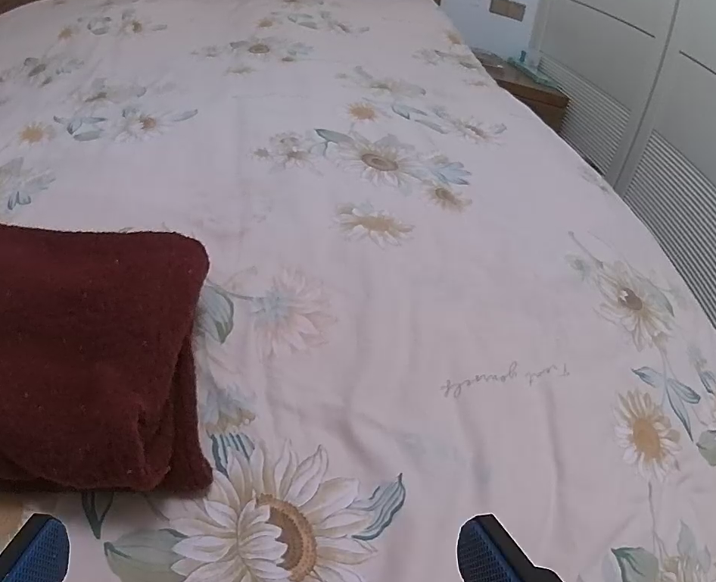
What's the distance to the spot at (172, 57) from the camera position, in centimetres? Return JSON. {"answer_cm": 91.7}
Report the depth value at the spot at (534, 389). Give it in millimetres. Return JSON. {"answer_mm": 380}
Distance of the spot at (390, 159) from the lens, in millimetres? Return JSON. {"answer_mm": 633}
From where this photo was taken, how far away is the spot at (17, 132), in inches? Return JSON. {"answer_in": 24.5}
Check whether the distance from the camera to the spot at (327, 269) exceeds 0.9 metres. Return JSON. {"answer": false}
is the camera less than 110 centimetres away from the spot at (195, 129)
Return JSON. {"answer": true}
